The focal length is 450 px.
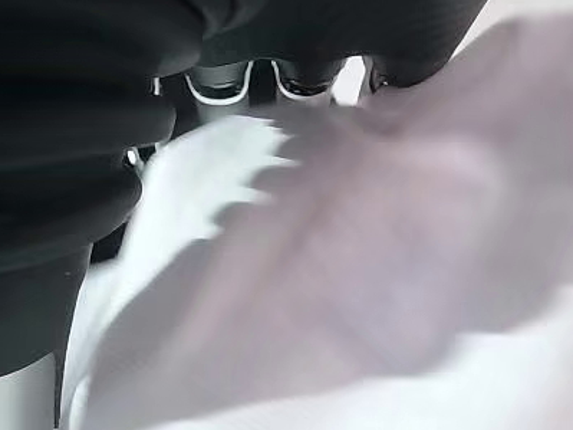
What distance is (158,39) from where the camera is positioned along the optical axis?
0.188 ft

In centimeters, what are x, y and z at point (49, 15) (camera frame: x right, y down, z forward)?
(-2.2, -1.9, 4.4)

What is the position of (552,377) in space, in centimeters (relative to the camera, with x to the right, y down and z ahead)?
(5.4, 3.4, 9.4)

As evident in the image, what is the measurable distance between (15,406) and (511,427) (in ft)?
0.286

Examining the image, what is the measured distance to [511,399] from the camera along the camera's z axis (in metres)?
0.089

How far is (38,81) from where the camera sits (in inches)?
1.95

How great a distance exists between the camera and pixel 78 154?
2.28 inches

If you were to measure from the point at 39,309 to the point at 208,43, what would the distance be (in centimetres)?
5.2

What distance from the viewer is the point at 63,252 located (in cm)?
6.2

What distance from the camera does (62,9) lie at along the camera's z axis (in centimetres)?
4.4

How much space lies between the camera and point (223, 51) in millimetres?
85

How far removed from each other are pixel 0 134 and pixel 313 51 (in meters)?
0.055

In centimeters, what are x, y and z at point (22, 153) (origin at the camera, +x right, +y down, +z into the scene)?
(-3.1, -0.7, 5.3)

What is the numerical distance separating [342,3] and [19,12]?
0.048 meters

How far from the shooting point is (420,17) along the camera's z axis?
0.085m

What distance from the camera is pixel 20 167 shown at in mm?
54

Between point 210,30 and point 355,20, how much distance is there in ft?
0.088

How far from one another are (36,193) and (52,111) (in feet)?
0.038
